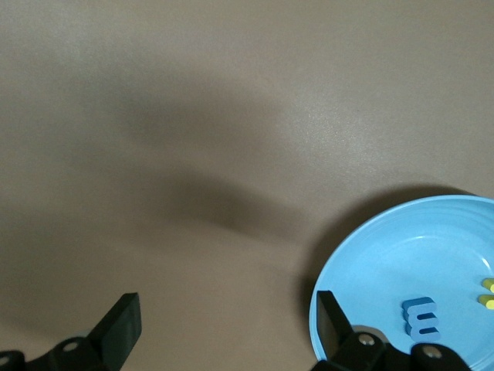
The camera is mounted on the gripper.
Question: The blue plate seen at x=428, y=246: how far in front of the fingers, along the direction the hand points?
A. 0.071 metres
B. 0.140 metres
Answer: A. 0.071 metres

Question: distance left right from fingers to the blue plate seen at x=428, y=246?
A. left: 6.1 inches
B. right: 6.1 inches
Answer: B. right: 6.1 inches

